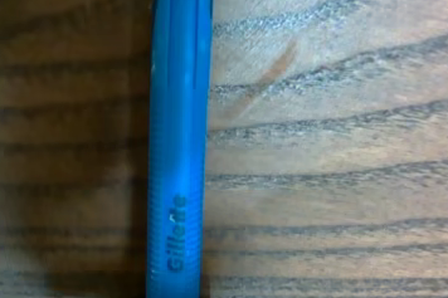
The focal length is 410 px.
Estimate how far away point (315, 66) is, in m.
0.08
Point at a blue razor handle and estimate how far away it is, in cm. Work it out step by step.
Location: (183, 13)
Opposite edges: (149, 183), (203, 185)
Span in the image = sqrt((203 - 149)^2 + (185 - 183)^2) = 54 px
Physical span: about 1.0 cm
Depth = focal length * physical span / span in the image = 410 * 1.0 / 54 = 7.6 cm
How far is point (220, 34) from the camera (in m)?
0.08
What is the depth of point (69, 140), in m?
0.08
